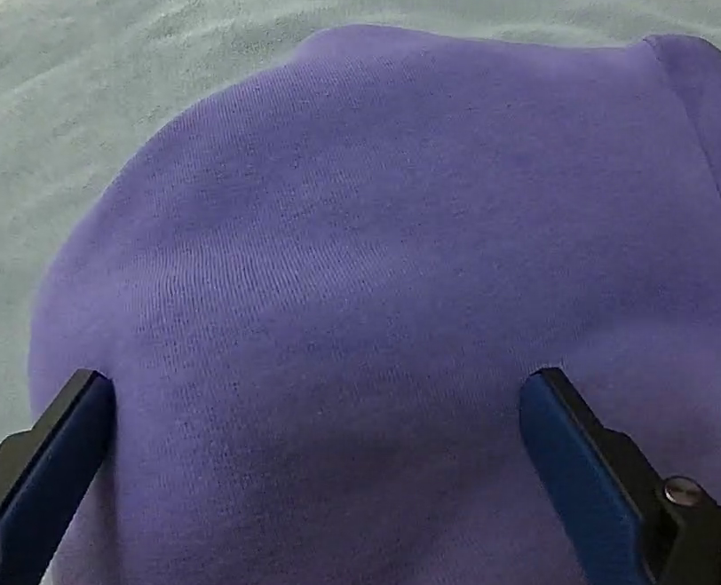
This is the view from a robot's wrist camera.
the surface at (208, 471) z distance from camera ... 3.9 inches
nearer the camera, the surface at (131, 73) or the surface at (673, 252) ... the surface at (673, 252)
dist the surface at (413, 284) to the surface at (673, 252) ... 2.8 inches
